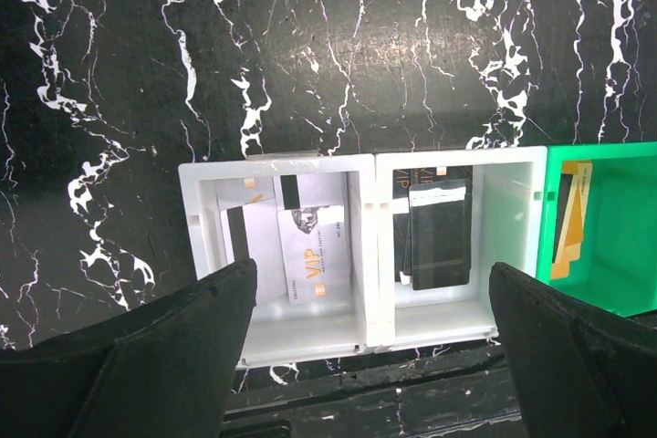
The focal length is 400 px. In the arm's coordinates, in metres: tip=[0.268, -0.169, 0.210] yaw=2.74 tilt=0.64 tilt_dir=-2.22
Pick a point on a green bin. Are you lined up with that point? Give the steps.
Green bin: at (616, 278)
Going straight down, the gripper lands at: (332, 185)
Gap right in the image ≈ 0.258 m
Gap up in the image ≈ -0.088 m
Image right, in the arm's axes = (cos(yaw), sin(yaw)) = (cos(2.74), sin(2.74)) = (-0.920, 0.391)
Image up, in the arm's axes = (-sin(yaw), cos(yaw)) = (-0.391, -0.920)
Move = gap right * image right + gap up * image up = 0.258 * (-0.920, 0.391) + (-0.088) * (-0.391, -0.920) = (-0.203, 0.182) m
New position = tip + move = (0.268, -0.169) + (-0.203, 0.182) = (0.065, 0.013) m
Distance to move = sqrt((-0.203)^2 + 0.182^2) = 0.273 m
Lined up (within 0.02 m)? 0.273 >= 0.02, so no
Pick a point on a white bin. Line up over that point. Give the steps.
White bin: at (442, 315)
Going straight down, the gripper lands at: (332, 185)
Gap right in the image ≈ 0.096 m
Gap up in the image ≈ -0.120 m
Image right, in the arm's axes = (cos(yaw), sin(yaw)) = (cos(2.74), sin(2.74)) = (-0.920, 0.391)
Image up, in the arm's axes = (-sin(yaw), cos(yaw)) = (-0.391, -0.920)
Move = gap right * image right + gap up * image up = 0.096 * (-0.920, 0.391) + (-0.120) * (-0.391, -0.920) = (-0.041, 0.148) m
New position = tip + move = (0.268, -0.169) + (-0.041, 0.148) = (0.227, -0.021) m
Distance to move = sqrt((-0.041)^2 + 0.148^2) = 0.154 m
Lined up before moving (within 0.02 m)? 0.154 >= 0.02, so no
